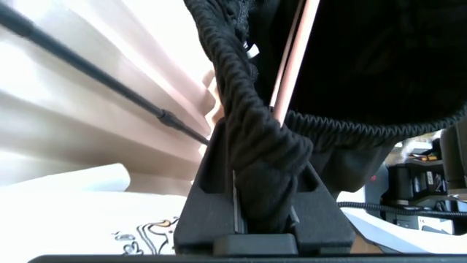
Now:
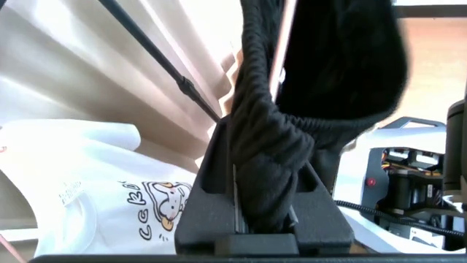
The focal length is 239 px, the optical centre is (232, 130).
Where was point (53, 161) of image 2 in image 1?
[34, 230]
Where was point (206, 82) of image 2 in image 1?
[190, 102]
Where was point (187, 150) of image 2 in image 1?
[181, 174]
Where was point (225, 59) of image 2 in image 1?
[205, 75]
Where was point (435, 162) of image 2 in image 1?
[430, 146]
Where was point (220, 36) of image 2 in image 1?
[196, 54]
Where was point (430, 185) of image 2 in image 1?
[429, 172]
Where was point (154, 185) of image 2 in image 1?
[150, 228]
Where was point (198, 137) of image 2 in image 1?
[190, 160]
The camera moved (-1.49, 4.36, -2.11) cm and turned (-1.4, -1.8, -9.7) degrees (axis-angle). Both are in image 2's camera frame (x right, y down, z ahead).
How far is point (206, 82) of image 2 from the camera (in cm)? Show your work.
Same point in image 1: (190, 102)
Lens distortion: small
With the camera's turn undone = (190, 102) rotated by (1.4, 1.8, 9.7) degrees = (203, 90)
Shift in y = 90 - 82 = 8 px, too small to triangulate
Estimated depth ≈ 118.3 cm
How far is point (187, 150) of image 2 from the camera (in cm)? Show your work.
Same point in image 1: (181, 174)
Lens distortion: small
With the camera's turn undone = (181, 174) rotated by (1.4, 1.8, 9.7) degrees = (183, 159)
Shift in y = 159 - 150 = 9 px, too small to triangulate
Estimated depth ≈ 119.3 cm
